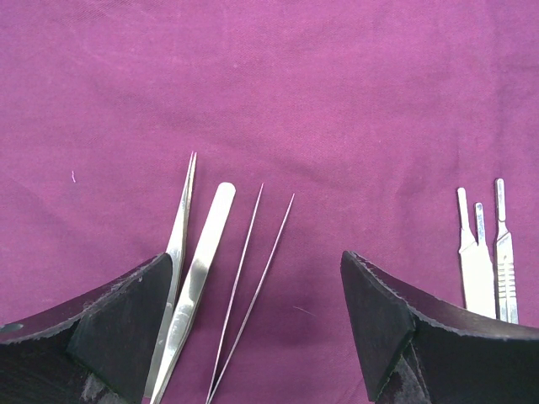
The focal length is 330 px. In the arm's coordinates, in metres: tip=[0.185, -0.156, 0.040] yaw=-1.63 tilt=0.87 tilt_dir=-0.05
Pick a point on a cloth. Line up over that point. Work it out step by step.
Cloth: at (369, 107)
Going straight down, the gripper lands at: (259, 252)
Gap right in the image ≈ 0.059 m
Gap up in the image ≈ 0.078 m
Image right, in the arm's axes = (cos(yaw), sin(yaw)) = (cos(-1.63), sin(-1.63)) = (-0.059, -0.998)
Image up, in the arm's axes = (-sin(yaw), cos(yaw)) = (0.998, -0.059)
Move = gap right × image right + gap up × image up = 0.059 × (-0.059, -0.998) + 0.078 × (0.998, -0.059) = (0.074, -0.063) m
Goal = tip + move = (0.185, -0.156) + (0.074, -0.063) = (0.259, -0.219) m
Distance to move = √(0.074² + (-0.063)²) = 0.097 m
Lined up before the move (within 0.02 m)? 0.097 ≥ 0.02, so no
